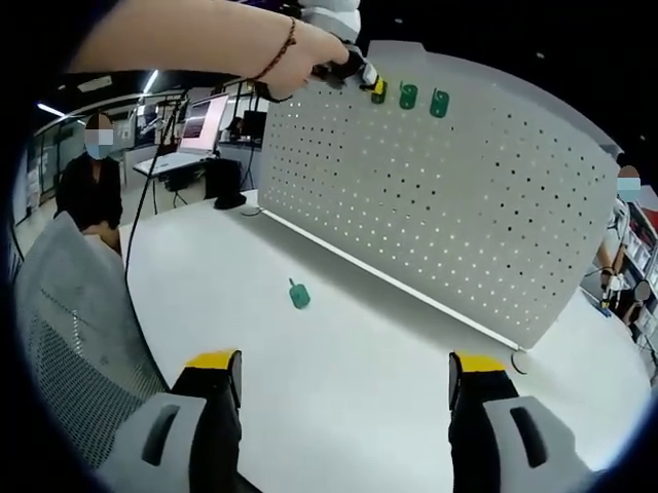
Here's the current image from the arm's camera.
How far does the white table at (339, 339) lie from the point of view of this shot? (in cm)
26.4 centimeters.

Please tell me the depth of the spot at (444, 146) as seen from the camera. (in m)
0.261 meters.

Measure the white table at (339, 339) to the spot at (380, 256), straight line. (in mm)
178 millimeters.

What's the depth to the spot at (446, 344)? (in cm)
28.0 centimeters.

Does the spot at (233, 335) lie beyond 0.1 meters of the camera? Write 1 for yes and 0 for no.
1

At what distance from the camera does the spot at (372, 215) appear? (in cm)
37.0 centimeters.

